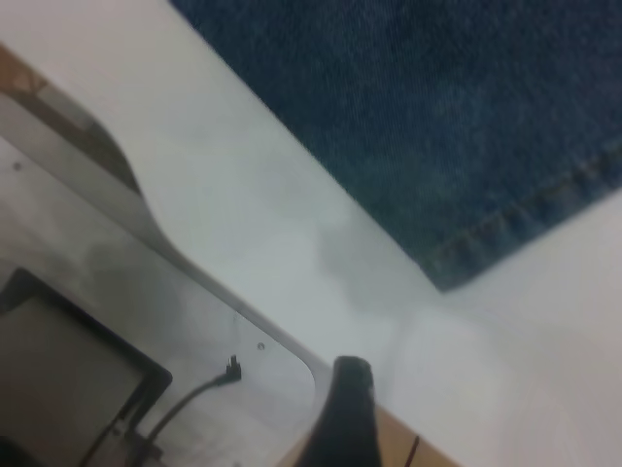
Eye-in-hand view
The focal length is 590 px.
How far off is the spot at pixel (x=519, y=192) from the spot at pixel (x=84, y=413)?
Options: 0.268 metres | 0.547 metres
0.547 metres

Distance from camera: which is greater, the spot at pixel (x=317, y=201) or the spot at pixel (x=84, y=413)?
Options: the spot at pixel (x=84, y=413) | the spot at pixel (x=317, y=201)
the spot at pixel (x=84, y=413)

In this picture, how far from the camera is the spot at pixel (x=507, y=427)?
Options: 0.504 metres | 0.258 metres
0.258 metres

What's the spatial distance between the spot at pixel (x=507, y=427) and the spot at pixel (x=317, y=201)?
Options: 0.265 metres | 0.063 metres | 0.129 metres
0.129 metres

Which of these two is further from the camera: the spot at pixel (x=157, y=328), the spot at pixel (x=519, y=192)?
Options: the spot at pixel (x=519, y=192) | the spot at pixel (x=157, y=328)
the spot at pixel (x=157, y=328)

Depth estimate for the spot at pixel (x=119, y=26), please.
Options: 0.370 metres | 0.144 metres | 0.231 metres
0.231 metres

Let me know the depth of the spot at pixel (x=315, y=203).
Options: 0.123 metres | 0.240 metres
0.240 metres

distance from the spot at pixel (x=157, y=328) to the spot at pixel (x=315, y=203)?
Options: 0.419 metres | 0.233 metres
0.419 metres

